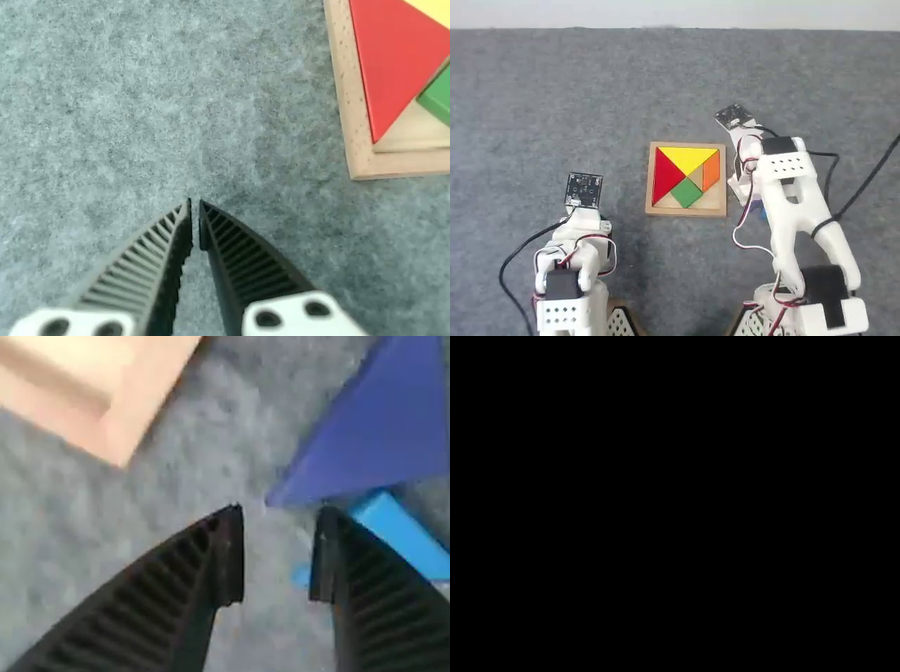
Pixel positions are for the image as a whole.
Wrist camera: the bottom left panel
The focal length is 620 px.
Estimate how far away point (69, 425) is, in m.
0.145
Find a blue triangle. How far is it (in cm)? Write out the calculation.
Location: (376, 411)
Edges: (343, 387), (449, 466)
Span in pixels = √((449 − 343)² + (466 − 387)²) = 132 px
Actual span ≈ 3.2 cm
Distance = focal length × actual span ÷ span in pixels = 620 × 3.2 ÷ 132 = 15.0 cm
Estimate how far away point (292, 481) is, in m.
0.155
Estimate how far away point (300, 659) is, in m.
0.180
